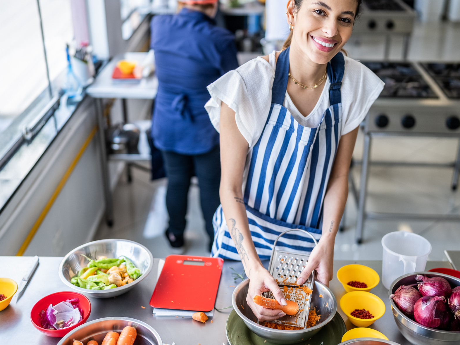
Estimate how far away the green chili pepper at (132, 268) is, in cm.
137.2
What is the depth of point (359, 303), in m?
1.298
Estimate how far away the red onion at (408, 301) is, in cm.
117.1
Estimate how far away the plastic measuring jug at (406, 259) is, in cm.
140.2
